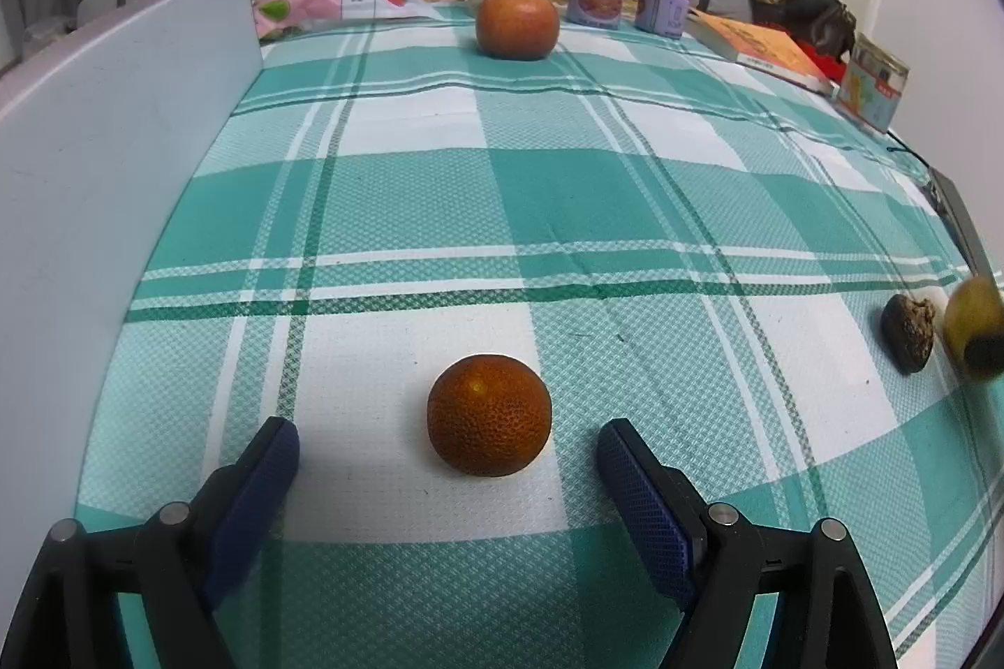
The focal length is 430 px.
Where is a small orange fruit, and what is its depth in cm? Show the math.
Location: (489, 415)
Edge pixels: (426, 415), (551, 415)
Size in pixels = 551 - 426 = 125 px
Real size: about 3.0 cm
Distance = focal length * real size / size in pixels = 430 * 3.0 / 125 = 10.3 cm
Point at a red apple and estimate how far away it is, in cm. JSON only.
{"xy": [517, 23], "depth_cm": 26.8}
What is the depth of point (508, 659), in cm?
7.8
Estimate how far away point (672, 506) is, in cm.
7.2
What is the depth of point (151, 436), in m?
0.114
